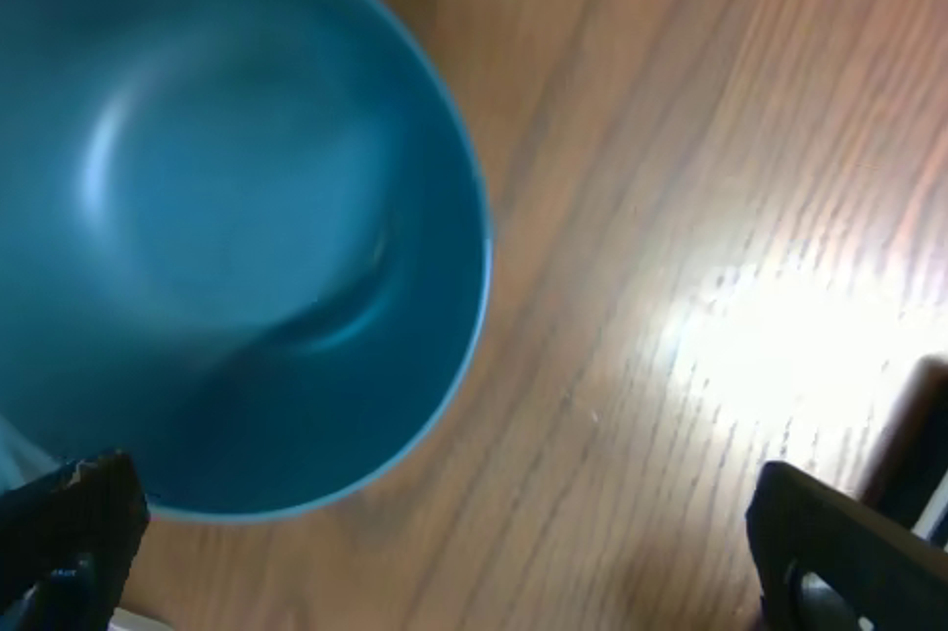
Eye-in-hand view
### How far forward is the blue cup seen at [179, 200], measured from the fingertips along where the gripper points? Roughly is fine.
150 millimeters

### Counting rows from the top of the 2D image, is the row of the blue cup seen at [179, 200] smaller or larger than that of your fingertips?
smaller

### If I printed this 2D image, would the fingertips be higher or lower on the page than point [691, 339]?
lower

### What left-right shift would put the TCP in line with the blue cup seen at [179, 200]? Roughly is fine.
95 millimeters to the left

